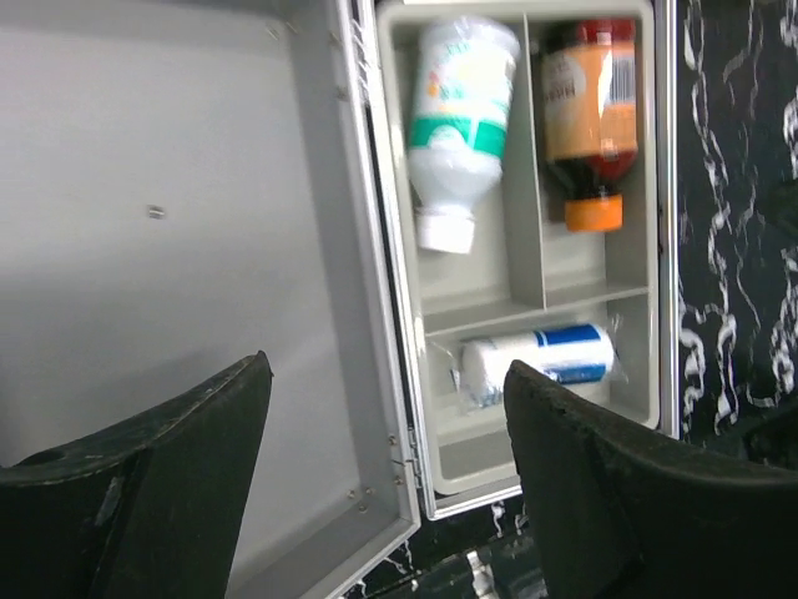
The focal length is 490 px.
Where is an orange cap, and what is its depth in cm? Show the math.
Pixel: (596, 212)
Edge pixels: (565, 216), (621, 212)
Apparent size = √((621 - 565)² + (216 - 212)²) = 56 px
Actual size ≈ 2.8 cm
Distance = focal length × actual size / apparent size = 490 × 2.8 / 56 = 24.5 cm
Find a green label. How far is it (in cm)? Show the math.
Pixel: (430, 131)
Edge pixels: (412, 128), (503, 140)
Apparent size = √((503 - 412)² + (140 - 128)²) = 92 px
Actual size ≈ 4.2 cm
Distance = focal length × actual size / apparent size = 490 × 4.2 / 92 = 22.4 cm
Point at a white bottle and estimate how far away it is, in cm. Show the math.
Pixel: (469, 53)
Edge pixels: (412, 127), (504, 140)
Apparent size = √((504 - 412)² + (140 - 127)²) = 93 px
Actual size ≈ 4.2 cm
Distance = focal length × actual size / apparent size = 490 × 4.2 / 93 = 22.1 cm
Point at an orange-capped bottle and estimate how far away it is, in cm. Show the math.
Pixel: (589, 61)
Edge pixels: (545, 126), (634, 124)
Apparent size = √((634 - 545)² + (126 - 124)²) = 89 px
Actual size ≈ 4.3 cm
Distance = focal length × actual size / apparent size = 490 × 4.3 / 89 = 23.7 cm
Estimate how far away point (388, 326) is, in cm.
22.3
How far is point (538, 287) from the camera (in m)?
0.252
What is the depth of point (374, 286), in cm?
22.0
